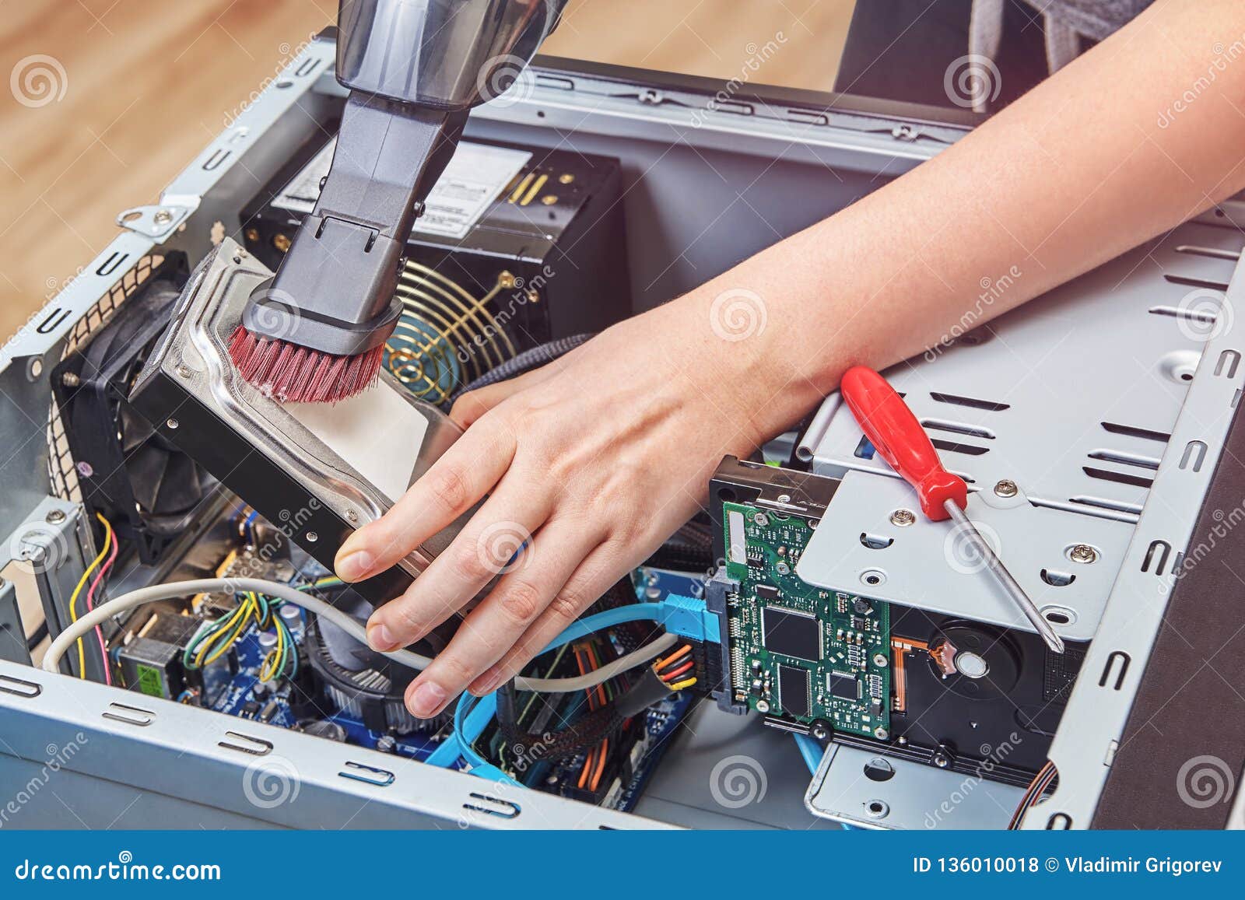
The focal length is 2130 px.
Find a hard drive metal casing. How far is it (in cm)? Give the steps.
Pixel: (271, 427)
Edge pixels: (171, 323), (412, 579)
Apparent size = √((412 - 171)² + (579 - 323)²) = 352 px
True size ≈ 12.5 cm
Depth = focal length × true size / apparent size = 2130 × 12.5 / 352 = 75.6 cm
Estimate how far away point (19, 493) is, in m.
0.854
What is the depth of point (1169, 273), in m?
0.839
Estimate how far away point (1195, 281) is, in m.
0.833
